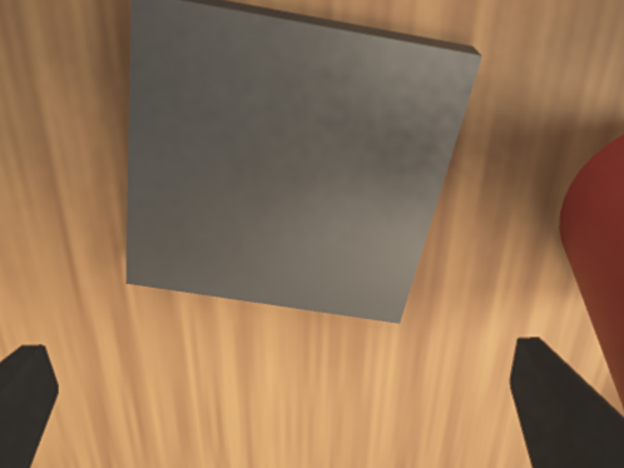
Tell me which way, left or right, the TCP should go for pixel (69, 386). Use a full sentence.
For alignment with pixel (69, 386), the direction of travel is left.
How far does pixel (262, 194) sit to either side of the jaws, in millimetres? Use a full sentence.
The left/right displacement of pixel (262, 194) relative to the tool tip is 7 millimeters left.
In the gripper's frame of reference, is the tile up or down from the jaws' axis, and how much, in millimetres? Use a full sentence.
In the gripper frame, the vertical correction needed to align with the tile is 24 millimeters up.
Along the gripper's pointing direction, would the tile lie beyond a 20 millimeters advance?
yes
